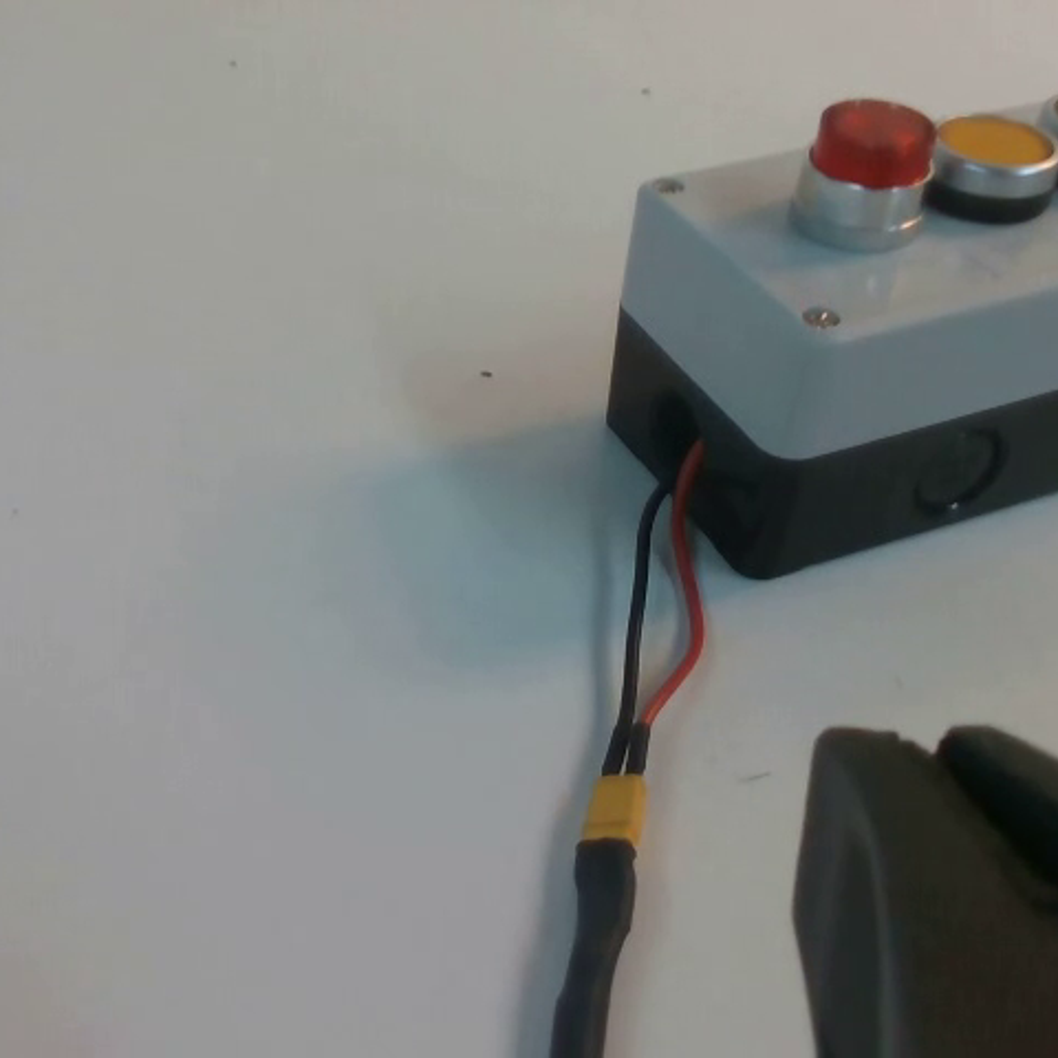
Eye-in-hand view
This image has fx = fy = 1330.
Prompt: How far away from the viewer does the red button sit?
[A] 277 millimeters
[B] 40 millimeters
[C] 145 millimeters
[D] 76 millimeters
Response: [A]

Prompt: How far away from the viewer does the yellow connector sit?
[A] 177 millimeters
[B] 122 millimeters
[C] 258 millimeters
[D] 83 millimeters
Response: [C]

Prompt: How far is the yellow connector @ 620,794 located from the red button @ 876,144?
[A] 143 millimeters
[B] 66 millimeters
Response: [A]

